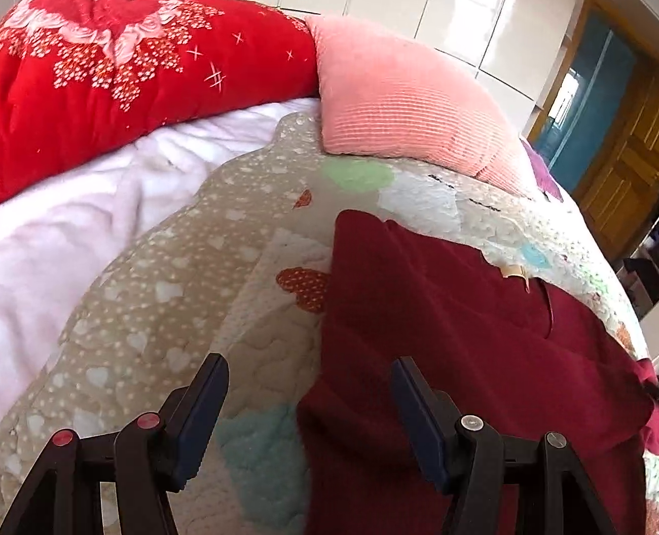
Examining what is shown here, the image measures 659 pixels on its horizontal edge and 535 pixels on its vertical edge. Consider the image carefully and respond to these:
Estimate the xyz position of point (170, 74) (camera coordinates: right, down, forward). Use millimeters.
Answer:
(-171, -219, 268)

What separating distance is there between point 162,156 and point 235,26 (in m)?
0.232

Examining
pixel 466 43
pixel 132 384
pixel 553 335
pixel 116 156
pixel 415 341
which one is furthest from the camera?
pixel 466 43

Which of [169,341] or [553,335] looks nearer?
[169,341]

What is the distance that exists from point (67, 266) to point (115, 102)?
173mm

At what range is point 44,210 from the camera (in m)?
0.198

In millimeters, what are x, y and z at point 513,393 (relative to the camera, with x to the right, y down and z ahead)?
(137, 89, 187)

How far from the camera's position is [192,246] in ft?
0.699

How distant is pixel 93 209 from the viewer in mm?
219

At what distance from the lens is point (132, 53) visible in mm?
219

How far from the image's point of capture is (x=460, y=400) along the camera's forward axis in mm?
163

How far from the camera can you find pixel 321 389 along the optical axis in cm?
15.7

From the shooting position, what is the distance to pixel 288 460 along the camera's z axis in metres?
0.135

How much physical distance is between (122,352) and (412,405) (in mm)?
151

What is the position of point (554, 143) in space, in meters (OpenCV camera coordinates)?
(2.223, -1.245, 2.315)

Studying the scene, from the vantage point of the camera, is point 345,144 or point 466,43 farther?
point 466,43

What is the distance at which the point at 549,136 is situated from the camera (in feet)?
7.510

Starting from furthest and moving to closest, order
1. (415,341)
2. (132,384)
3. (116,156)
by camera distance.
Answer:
(116,156), (415,341), (132,384)

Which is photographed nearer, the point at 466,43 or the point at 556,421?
the point at 556,421

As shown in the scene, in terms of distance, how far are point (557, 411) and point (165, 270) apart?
317 millimetres

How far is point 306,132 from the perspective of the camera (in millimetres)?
405

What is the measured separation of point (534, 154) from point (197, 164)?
3.032ft

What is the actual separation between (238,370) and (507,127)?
0.538 m
